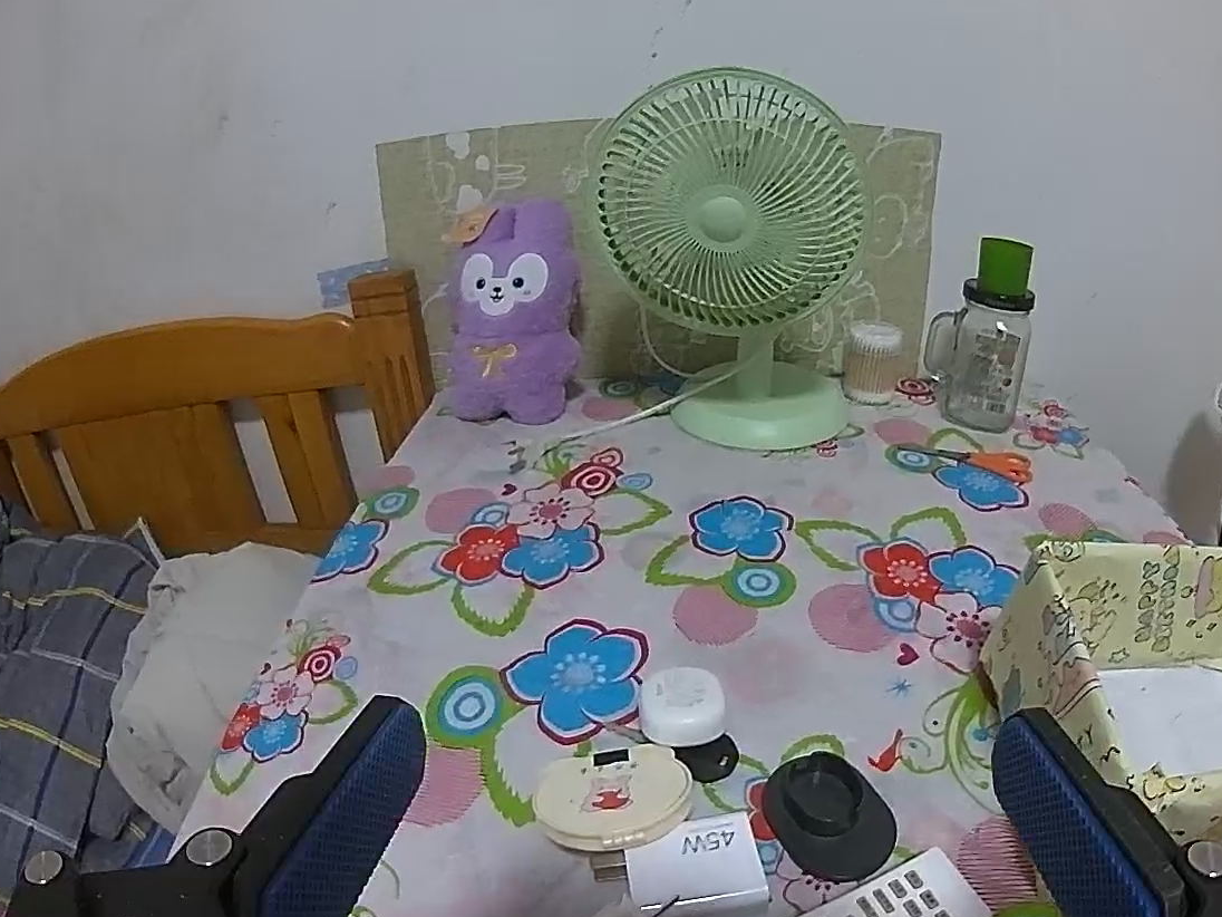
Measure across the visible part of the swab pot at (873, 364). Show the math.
Physical size: about 8.4 cm
Edge pixels: (873, 404), (877, 323)
Size in pixels = sqrt((877 - 873)^2 + (404 - 323)^2) = 81 px
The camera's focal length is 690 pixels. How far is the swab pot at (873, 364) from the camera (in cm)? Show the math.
Distance = focal length * physical size / size in pixels = 690 * 8.4 / 81 = 71.6 cm
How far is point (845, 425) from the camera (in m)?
0.648
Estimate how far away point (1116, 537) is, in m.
0.491
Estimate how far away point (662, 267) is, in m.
0.498
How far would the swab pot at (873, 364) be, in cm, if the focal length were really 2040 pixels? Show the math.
Distance = focal length * physical size / size in pixels = 2040 * 8.4 / 81 = 211.6 cm
